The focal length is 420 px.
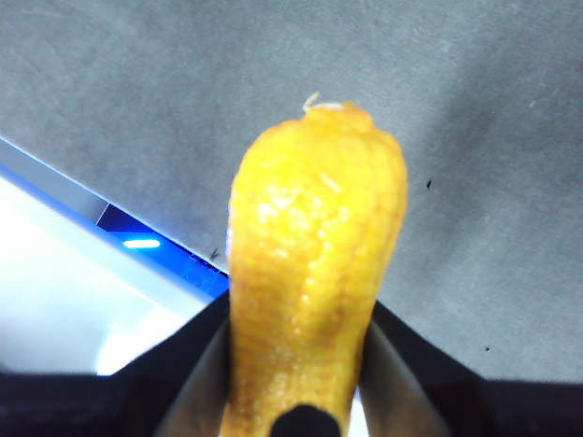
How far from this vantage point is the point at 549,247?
29.8cm

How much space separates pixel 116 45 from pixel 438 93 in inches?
9.27

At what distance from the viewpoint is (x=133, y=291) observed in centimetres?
32.7

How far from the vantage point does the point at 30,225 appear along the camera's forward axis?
32.9 cm

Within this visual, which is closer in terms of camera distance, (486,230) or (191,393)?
(191,393)

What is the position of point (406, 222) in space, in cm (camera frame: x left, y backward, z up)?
(-8.4, -30.4, -0.3)

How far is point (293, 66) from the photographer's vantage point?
30.3cm

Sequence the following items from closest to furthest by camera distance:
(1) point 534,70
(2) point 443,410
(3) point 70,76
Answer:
(2) point 443,410, (1) point 534,70, (3) point 70,76

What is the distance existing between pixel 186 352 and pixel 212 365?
0.010 meters

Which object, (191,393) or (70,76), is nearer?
(191,393)

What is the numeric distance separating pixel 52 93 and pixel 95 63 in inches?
1.57

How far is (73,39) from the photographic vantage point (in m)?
0.313

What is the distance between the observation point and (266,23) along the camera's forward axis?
0.302 meters

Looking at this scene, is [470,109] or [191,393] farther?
[470,109]

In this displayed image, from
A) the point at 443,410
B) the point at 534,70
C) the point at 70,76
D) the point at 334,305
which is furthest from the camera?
the point at 70,76

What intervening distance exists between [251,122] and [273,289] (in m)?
0.235

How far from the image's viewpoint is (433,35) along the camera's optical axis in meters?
0.295

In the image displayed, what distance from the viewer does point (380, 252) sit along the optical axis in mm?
94

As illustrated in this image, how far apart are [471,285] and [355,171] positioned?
253 millimetres

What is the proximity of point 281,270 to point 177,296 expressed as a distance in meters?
0.254

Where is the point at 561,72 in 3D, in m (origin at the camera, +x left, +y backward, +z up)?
(-0.187, -0.290, 0.102)

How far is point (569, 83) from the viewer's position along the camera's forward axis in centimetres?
29.0

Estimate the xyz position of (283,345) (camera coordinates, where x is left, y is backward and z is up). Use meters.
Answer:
(0.002, -0.093, -0.028)
